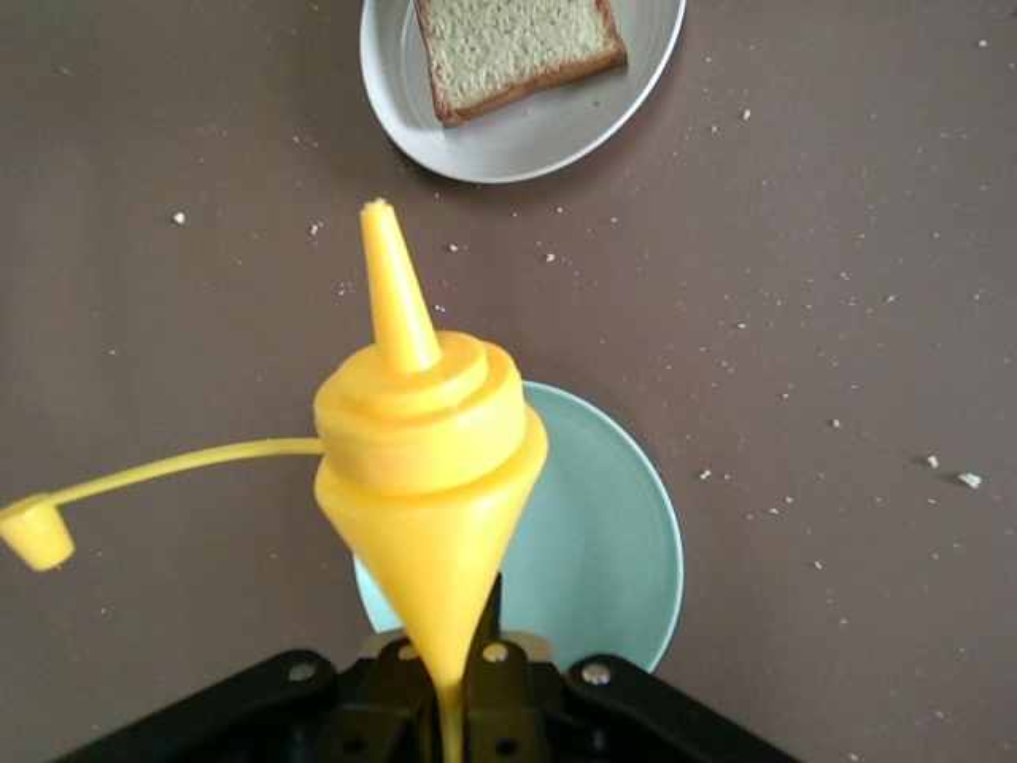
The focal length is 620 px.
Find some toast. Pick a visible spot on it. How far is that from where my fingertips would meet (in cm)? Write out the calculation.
Where the fingertips would meet: pixel (472, 608), depth ≈ 16.4 cm
Toast: pixel (517, 48), depth ≈ 34.8 cm
Ahead = object depth - fingertip depth = 34.8 - 16.4 = 18.4 cm
Right of the fingertips ≈ 1.3 cm
Down from the fingertips ≈ -25.1 cm
Total distance = √(ahead² + right² + down²) = √(18.4² + 1.3² + (-25.1)²) = 31.1 cm
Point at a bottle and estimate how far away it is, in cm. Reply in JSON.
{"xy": [426, 460], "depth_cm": 10.0}
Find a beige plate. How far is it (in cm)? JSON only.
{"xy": [523, 135], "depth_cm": 36.9}
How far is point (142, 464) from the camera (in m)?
0.477
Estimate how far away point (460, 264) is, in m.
0.387
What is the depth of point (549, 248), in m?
0.367
